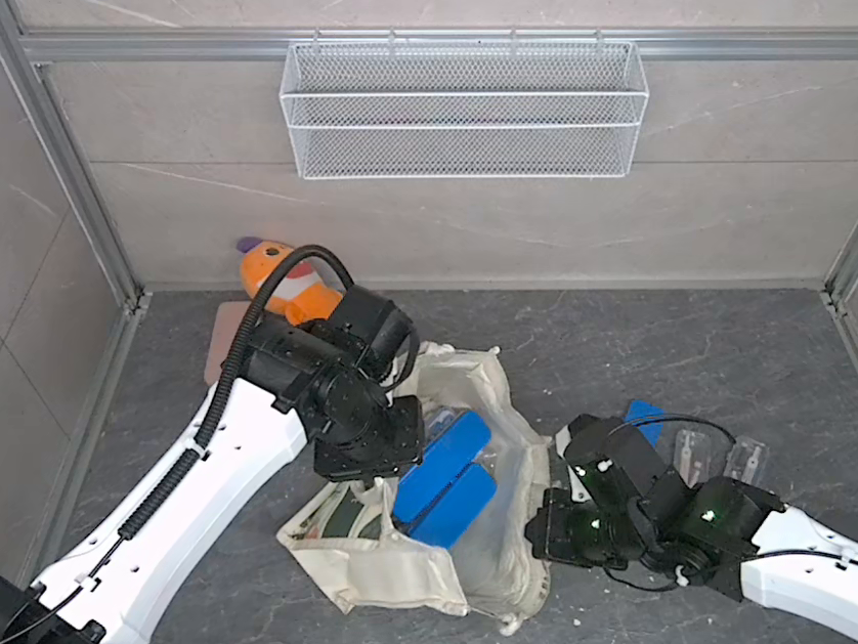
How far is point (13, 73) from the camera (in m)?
0.937
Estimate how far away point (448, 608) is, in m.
0.725
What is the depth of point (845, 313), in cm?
127.1
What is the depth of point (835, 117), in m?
1.033
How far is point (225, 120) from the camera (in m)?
1.029
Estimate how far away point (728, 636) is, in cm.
87.7
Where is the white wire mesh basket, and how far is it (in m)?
(347, 123), 0.954 m
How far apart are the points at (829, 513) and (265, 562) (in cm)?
73.1
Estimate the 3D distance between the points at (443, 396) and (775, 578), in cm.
52.7
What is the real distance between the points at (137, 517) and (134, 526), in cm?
0.6
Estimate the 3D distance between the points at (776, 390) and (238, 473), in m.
0.882
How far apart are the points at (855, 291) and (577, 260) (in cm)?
47.0
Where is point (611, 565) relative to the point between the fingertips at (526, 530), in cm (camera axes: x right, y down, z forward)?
7.5, 1.6, -7.5
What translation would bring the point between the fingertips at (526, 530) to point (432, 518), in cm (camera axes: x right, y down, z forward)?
-10.4, 0.9, 10.1
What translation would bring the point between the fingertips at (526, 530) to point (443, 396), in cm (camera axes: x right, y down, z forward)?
-9.1, -13.3, 18.5
